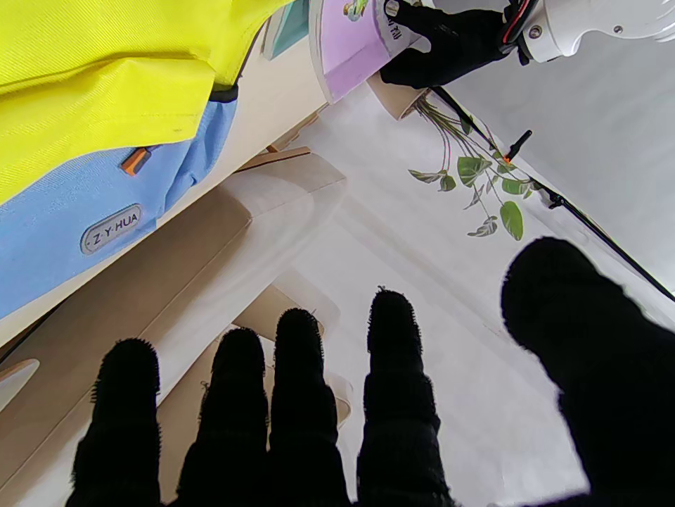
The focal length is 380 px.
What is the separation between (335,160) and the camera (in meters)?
0.830

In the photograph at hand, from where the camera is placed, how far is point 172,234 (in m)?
0.591

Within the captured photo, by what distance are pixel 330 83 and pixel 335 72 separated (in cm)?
1.5

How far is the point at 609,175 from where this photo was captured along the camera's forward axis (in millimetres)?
965

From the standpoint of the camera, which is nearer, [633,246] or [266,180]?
[266,180]

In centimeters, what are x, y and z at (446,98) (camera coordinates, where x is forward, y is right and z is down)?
(100.7, 28.3, -40.2)

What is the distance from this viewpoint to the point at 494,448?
631 millimetres

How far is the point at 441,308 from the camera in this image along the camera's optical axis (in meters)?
0.729

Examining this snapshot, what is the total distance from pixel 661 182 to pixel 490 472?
2.581ft

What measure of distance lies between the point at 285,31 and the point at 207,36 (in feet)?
0.534

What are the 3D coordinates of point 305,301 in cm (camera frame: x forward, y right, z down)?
(62.7, -5.3, 7.7)

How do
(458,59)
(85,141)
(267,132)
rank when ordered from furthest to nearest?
(267,132) > (458,59) > (85,141)

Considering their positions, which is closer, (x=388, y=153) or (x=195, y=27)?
(x=195, y=27)

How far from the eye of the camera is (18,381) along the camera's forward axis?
44.1 cm

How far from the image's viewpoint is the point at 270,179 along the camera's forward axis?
73.0 cm

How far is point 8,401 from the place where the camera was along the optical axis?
0.435m

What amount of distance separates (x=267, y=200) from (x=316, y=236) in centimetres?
11.2

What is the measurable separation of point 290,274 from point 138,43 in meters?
0.473

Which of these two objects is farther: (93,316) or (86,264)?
(93,316)

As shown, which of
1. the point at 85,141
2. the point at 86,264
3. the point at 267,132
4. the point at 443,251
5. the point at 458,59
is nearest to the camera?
the point at 85,141

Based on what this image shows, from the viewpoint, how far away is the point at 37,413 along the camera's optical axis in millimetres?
439

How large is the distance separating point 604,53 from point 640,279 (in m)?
0.560

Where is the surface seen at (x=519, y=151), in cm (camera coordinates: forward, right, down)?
(103.7, 48.5, -27.1)
